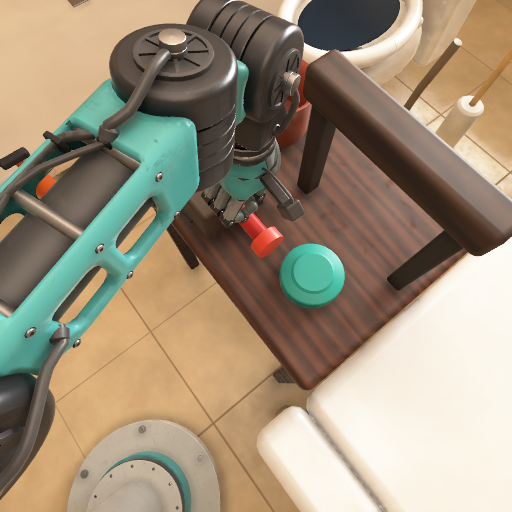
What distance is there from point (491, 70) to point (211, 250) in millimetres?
1909

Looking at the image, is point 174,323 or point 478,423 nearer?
point 478,423

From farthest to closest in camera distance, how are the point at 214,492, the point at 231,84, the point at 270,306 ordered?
the point at 214,492 > the point at 270,306 > the point at 231,84

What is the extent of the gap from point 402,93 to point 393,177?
5.187 feet

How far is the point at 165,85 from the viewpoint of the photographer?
0.193m

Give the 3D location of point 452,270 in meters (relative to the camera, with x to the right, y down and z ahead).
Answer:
(0.474, 0.035, 0.863)

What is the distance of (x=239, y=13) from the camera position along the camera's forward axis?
9.65 inches

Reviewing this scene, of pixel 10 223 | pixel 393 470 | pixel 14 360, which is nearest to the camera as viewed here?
pixel 14 360

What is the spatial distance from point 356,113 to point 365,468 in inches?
26.29

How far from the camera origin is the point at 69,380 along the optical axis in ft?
4.219

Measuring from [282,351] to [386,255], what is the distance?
0.232 meters

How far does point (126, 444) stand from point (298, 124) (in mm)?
1129

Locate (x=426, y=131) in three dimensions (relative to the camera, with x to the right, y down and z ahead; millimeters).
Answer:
(176, -128, 369)

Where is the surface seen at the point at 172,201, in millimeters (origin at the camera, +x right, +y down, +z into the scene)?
(-52, -34, 224)

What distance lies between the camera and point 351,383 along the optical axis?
0.758m

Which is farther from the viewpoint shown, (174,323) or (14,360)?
(174,323)

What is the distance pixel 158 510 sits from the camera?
3.266ft

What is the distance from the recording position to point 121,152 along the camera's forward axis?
196 mm

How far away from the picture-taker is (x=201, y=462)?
1155 millimetres

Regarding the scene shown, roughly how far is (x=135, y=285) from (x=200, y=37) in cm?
129.2

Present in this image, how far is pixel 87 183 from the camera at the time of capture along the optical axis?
19.3cm

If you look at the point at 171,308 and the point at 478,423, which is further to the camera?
the point at 171,308

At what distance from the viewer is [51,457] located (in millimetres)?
1205
